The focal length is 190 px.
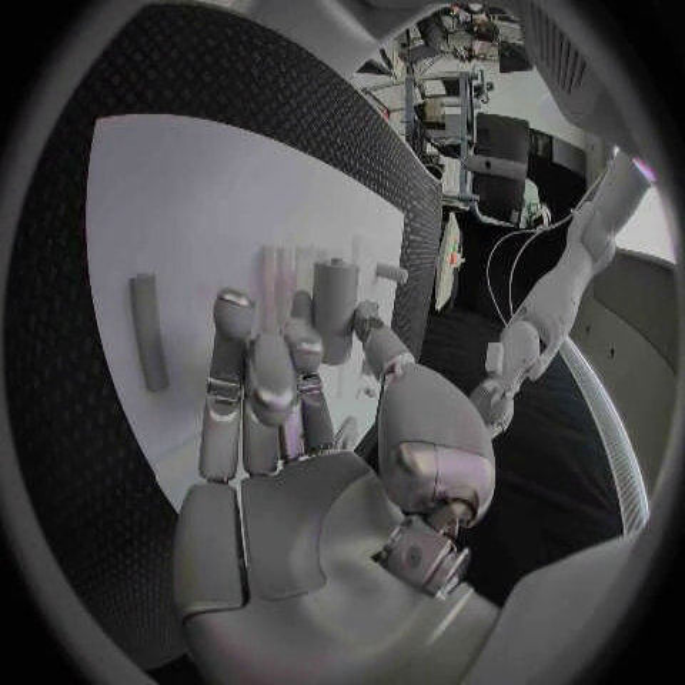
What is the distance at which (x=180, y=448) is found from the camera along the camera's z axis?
10.5cm

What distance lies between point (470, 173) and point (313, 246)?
1.269 m

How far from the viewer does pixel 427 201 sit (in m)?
0.391

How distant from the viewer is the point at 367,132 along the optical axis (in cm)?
17.5

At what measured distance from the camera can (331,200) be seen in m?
0.159

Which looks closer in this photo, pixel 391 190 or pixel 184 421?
pixel 184 421

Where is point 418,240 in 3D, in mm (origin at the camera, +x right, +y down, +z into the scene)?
(187, -186, 393)

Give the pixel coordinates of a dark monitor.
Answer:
(503, 143)

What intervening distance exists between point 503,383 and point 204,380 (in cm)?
44.5

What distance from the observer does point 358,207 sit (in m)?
0.190

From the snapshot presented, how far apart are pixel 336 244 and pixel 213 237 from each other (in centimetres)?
11.5

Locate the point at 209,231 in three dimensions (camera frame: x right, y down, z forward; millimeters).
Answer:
(-76, -52, 91)

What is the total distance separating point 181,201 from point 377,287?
239 mm

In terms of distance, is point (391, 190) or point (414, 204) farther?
point (414, 204)

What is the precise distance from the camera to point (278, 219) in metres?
0.125

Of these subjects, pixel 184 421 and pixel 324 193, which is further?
pixel 324 193

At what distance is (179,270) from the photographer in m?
0.083

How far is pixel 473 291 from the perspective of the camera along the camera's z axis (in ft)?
7.422
